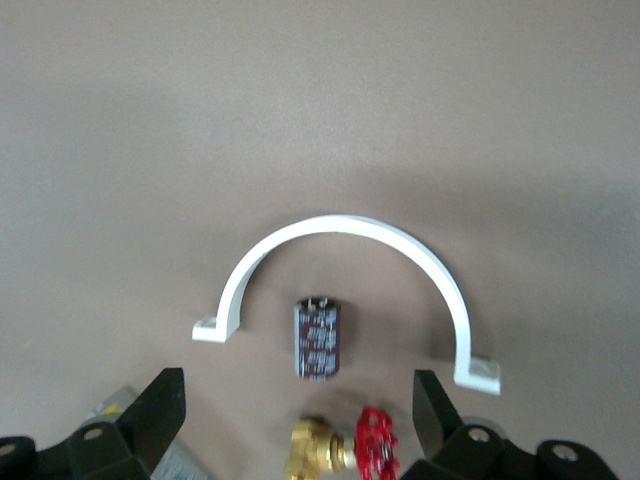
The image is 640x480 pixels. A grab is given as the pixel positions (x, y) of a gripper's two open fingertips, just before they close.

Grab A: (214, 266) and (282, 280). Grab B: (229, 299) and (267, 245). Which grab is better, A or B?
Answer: A

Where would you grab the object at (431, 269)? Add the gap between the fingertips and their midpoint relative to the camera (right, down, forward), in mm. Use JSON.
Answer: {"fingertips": [[346, 245], [350, 197]], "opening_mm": 30, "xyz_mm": [16, -14, 243]}

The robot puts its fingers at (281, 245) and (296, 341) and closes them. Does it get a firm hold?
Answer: No

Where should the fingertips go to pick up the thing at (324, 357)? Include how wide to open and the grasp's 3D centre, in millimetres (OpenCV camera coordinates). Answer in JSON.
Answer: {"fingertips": [[287, 329], [358, 335]], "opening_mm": 50, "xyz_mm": [-1, 59, 260]}

